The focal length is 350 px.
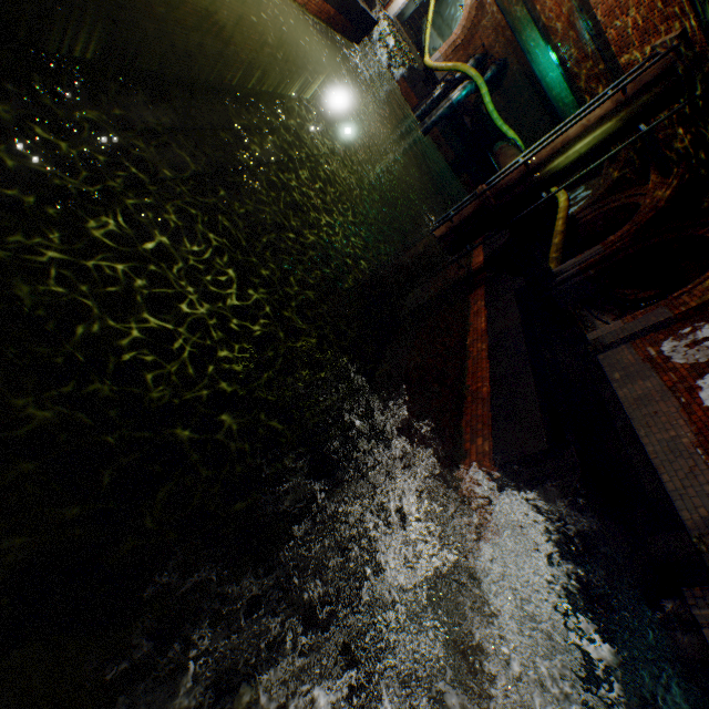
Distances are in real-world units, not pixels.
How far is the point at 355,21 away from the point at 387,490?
18001 mm

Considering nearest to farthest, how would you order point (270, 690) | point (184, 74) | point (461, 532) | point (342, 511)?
point (461, 532) < point (270, 690) < point (342, 511) < point (184, 74)

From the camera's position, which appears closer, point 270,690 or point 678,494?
point 270,690

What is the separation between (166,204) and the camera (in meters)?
8.73

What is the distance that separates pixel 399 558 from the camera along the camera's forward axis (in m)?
4.44

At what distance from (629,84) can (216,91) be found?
37.3 ft

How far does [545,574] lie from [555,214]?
1511cm

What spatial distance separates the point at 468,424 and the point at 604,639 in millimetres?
2919

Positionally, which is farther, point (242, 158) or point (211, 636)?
point (242, 158)

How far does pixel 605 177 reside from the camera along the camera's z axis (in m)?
14.6

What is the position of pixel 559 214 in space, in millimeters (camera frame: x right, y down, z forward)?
(7975, -5439, 13758)

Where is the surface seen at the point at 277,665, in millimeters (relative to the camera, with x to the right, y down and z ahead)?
(-1021, 4119, 4699)

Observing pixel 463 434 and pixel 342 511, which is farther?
pixel 342 511

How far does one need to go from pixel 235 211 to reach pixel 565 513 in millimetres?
11077

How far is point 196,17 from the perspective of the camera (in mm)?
8766

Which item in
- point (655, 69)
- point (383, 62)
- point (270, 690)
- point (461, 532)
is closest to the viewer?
point (461, 532)

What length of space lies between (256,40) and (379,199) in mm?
11628

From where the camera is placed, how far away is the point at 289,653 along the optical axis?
4719 millimetres

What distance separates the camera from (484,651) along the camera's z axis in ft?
10.5

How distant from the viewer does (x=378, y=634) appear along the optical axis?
8.96 ft

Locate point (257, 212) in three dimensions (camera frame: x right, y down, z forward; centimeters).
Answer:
(-321, -471, 1173)

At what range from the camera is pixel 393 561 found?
14.7 ft

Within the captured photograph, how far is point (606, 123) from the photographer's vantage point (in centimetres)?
791
